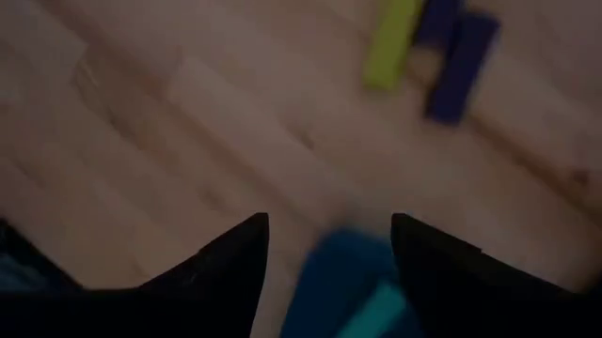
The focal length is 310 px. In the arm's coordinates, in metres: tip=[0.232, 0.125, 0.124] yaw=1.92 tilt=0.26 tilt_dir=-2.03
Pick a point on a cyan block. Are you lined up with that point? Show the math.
Cyan block: at (372, 317)
Going straight down, the gripper lands at: (348, 166)
Gap right in the picture ~ 0.023 m
Gap up in the picture ~ -0.114 m
Picture right, in the arm's axes = (cos(yaw), sin(yaw)) = (cos(1.92), sin(1.92)) = (-0.342, 0.940)
Picture up, in the arm's axes = (-sin(yaw), cos(yaw)) = (-0.940, -0.342)
Move = gap right * picture right + gap up * picture up = 0.023 * (-0.342, 0.940) + (-0.114) * (-0.940, -0.342) = (0.099, 0.061) m
Goal = tip + move = (0.232, 0.125) + (0.099, 0.061) = (0.331, 0.186) m
Length of the move = sqrt(0.099**2 + 0.061**2) = 0.116 m
Lined up (within 0.02 m)? 0.116 >= 0.02, so no
